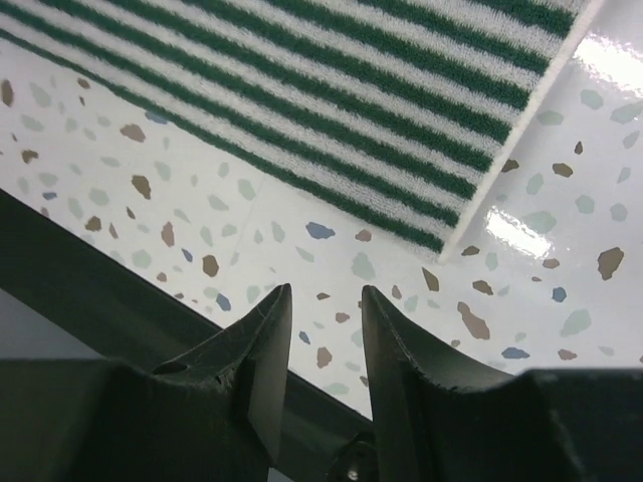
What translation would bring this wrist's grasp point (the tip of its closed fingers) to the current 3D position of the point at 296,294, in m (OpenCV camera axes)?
(-0.022, 0.017, 0.138)

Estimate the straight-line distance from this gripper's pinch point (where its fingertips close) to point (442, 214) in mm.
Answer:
96

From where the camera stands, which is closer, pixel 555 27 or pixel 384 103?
pixel 555 27

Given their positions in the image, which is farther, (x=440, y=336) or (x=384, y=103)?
(x=440, y=336)

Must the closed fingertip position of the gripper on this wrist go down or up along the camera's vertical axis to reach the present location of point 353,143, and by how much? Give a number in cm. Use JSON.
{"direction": "up", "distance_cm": 7.7}

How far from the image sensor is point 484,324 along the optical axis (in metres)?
0.25

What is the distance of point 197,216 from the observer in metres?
0.29

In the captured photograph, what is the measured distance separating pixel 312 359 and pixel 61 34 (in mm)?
288

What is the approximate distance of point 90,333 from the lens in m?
0.38

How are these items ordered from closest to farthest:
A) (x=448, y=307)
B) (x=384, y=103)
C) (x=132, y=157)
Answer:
(x=384, y=103)
(x=448, y=307)
(x=132, y=157)

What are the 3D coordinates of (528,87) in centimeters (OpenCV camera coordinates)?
(9.1, -7.3, 17.9)

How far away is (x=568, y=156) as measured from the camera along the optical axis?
0.20 metres

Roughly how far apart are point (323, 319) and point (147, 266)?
15.4cm

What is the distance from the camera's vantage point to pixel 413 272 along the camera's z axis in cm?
25.3

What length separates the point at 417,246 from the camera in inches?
8.73

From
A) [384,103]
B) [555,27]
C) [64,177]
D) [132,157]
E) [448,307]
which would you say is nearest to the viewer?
[555,27]

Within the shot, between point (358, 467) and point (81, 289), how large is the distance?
0.29 meters

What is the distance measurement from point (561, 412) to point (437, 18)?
20.2cm

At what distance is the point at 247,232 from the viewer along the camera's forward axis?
280 millimetres

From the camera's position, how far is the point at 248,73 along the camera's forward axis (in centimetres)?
23.4

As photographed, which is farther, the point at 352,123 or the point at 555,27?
the point at 352,123

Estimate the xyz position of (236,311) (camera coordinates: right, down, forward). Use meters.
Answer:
(-0.073, 0.051, 0.313)

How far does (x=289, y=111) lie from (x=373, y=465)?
0.27 meters

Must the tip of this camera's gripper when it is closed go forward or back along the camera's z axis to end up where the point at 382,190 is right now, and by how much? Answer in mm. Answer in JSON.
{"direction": "forward", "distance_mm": 75}

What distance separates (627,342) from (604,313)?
0.076ft

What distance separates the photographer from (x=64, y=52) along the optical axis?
26.8 centimetres

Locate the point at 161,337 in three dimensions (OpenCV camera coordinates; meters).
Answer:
(-0.149, 0.080, 0.348)
